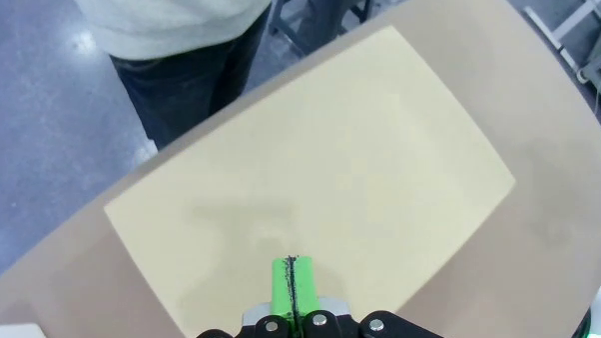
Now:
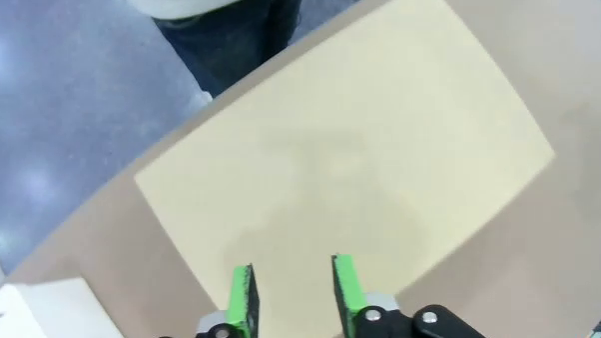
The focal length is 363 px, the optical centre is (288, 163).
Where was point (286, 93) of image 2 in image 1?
[262, 129]
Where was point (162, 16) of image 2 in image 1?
[122, 55]
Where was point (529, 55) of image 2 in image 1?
[480, 99]
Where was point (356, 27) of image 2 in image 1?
[329, 68]
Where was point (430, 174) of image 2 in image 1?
[403, 205]
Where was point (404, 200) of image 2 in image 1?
[380, 231]
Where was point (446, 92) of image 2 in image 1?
[414, 129]
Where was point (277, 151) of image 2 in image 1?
[254, 185]
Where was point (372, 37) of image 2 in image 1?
[344, 78]
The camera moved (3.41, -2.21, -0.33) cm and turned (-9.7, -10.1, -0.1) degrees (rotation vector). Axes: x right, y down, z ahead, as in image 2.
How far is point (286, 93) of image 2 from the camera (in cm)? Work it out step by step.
Match in image 1: (262, 129)
Lens distortion: small
With the camera's turn undone = (262, 129) rotated by (9.7, 10.1, 0.1) degrees = (327, 65)
Parallax in x = 327 - 286 = 41 px
Pixels from centre = 327 - 288 = 39 px
Depth = (focal length * move right - pixels from centre * move ahead) / parallax = (363 * 3.41 - 39 * (-0.33)) / 41 = (1237.83 - (-12.87)) / 41 = 1250.7 / 41 = 30.5 cm
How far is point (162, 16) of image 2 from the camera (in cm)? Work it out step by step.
Match in image 1: (122, 55)
Lens distortion: too large to triangulate
Estimated depth: about 51.3 cm
